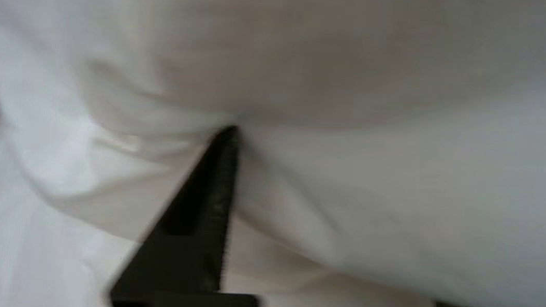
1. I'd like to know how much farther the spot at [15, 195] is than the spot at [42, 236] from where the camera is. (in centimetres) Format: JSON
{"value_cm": 4.9}
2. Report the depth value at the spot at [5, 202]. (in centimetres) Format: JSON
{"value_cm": 30.0}
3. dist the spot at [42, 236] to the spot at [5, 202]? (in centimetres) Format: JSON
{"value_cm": 9.0}
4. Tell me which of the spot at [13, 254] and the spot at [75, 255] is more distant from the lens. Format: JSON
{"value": "spot at [13, 254]"}
